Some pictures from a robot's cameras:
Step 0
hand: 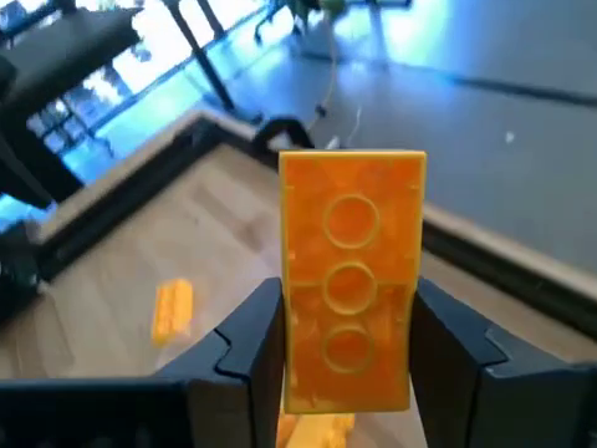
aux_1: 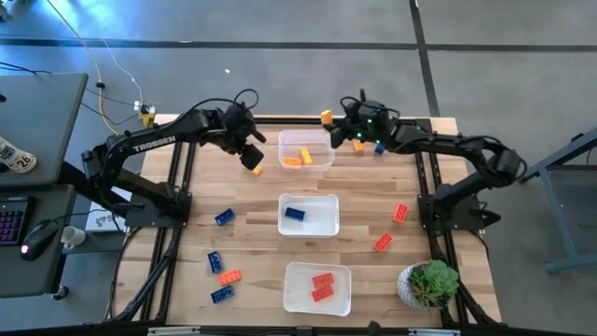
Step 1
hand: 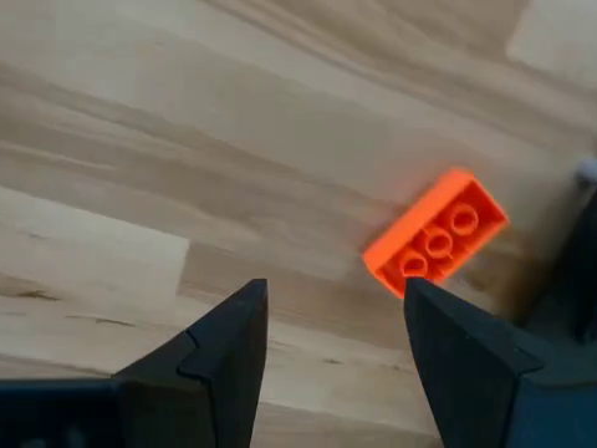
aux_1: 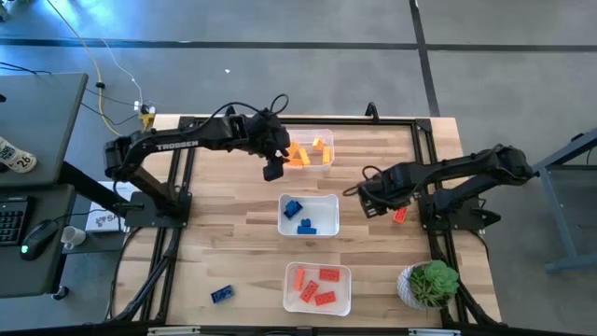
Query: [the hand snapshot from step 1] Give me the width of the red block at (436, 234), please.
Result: 1.5in
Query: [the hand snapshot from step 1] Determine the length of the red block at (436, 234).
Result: 2.5in
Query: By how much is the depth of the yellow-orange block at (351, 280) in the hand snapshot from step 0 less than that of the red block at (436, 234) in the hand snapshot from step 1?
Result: 3.8in
